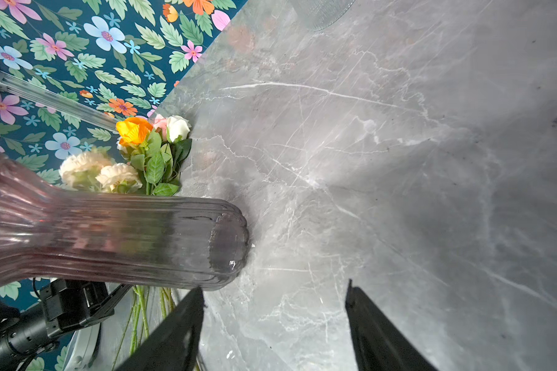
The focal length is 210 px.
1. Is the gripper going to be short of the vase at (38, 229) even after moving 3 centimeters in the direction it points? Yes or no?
yes
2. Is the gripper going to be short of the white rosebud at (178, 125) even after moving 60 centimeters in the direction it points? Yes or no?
no
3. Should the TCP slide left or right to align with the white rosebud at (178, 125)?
Easy: left.
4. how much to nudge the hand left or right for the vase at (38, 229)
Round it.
About 16 centimeters to the left.
